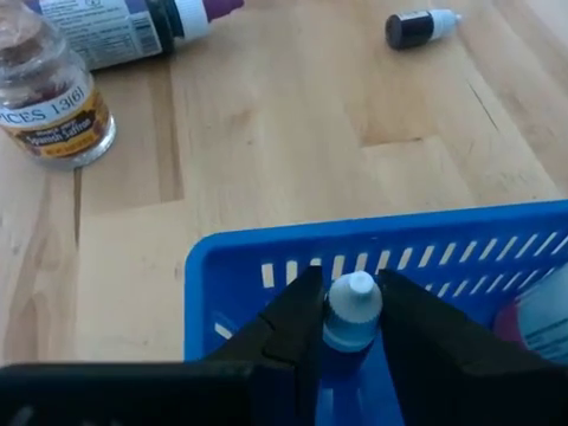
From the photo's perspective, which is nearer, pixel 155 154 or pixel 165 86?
pixel 155 154

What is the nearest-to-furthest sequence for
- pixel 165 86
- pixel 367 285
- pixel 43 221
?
pixel 367 285 < pixel 43 221 < pixel 165 86

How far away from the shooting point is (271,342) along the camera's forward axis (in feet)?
0.213

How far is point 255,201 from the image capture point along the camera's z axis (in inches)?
6.86

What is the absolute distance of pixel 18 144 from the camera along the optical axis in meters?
0.171

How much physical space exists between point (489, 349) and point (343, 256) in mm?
51

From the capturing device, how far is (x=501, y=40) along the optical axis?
0.238 m

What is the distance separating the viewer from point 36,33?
144mm

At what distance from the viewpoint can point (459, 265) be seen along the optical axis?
12.0 cm

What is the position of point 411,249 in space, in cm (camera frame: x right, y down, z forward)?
(3.8, 1.1, 11.0)

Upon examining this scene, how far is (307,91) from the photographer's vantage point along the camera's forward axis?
8.29 inches

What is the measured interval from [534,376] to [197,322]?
0.236 feet

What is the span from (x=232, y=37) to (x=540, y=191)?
0.628ft

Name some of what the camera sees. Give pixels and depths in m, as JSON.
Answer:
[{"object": "small white-capped bottle", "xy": [350, 301], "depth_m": 0.091}]

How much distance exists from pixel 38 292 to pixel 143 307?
0.041 metres

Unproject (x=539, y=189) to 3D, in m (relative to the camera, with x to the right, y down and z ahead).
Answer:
(0.126, -0.011, 0.178)

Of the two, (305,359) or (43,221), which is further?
(43,221)

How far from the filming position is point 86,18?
190 millimetres
